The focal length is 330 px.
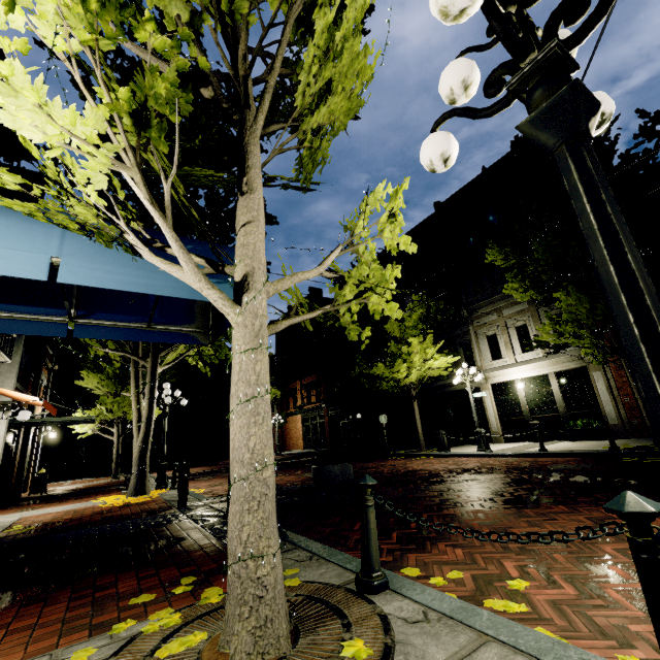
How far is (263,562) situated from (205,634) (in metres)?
0.76

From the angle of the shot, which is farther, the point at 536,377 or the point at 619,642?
the point at 536,377

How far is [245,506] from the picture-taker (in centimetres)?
228

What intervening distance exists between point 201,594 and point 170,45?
424cm

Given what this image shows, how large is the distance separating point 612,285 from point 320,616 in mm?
2776

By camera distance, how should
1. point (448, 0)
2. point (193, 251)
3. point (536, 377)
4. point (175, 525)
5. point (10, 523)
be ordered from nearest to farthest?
point (448, 0), point (193, 251), point (175, 525), point (10, 523), point (536, 377)

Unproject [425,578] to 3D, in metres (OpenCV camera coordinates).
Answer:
(0.92, 2.40, 3.19)

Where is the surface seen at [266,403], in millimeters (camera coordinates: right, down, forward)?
(-500, 581, 2602)

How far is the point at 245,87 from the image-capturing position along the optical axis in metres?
3.45

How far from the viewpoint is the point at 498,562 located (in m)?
3.37

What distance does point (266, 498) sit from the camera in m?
2.34

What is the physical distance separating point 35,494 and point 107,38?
19.6m

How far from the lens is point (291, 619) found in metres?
2.32

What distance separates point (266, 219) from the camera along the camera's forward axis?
13.1m

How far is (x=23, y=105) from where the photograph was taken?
5.72 ft

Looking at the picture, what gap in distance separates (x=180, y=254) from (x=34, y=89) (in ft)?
3.62

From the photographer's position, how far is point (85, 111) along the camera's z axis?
191cm

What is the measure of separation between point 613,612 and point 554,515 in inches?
107

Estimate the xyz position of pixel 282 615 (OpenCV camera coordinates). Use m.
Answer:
(-0.31, 1.83, 2.12)

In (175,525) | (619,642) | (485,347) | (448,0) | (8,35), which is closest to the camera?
(448,0)

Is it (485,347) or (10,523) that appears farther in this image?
(485,347)

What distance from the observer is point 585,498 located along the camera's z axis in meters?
5.43

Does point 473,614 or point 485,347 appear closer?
point 473,614
